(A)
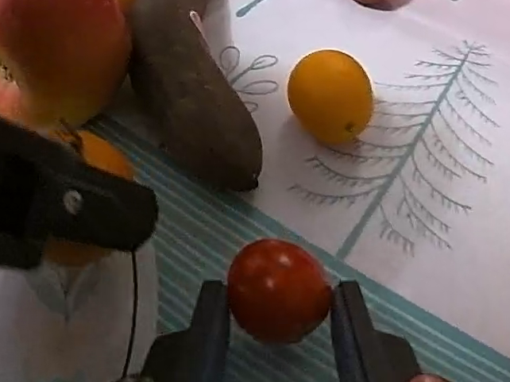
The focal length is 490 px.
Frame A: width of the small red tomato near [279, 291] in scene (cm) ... 2.8
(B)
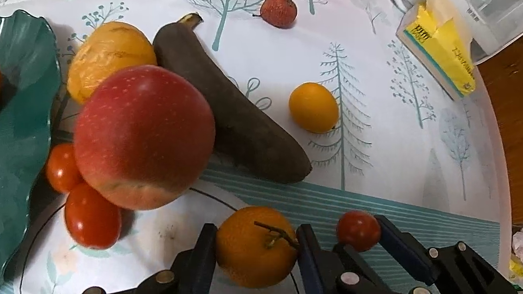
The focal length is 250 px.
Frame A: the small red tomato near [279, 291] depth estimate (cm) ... 11.6
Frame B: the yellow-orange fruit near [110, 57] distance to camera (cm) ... 9.9
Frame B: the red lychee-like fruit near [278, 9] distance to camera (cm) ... 17.6
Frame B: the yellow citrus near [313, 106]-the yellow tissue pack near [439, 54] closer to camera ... yellow citrus
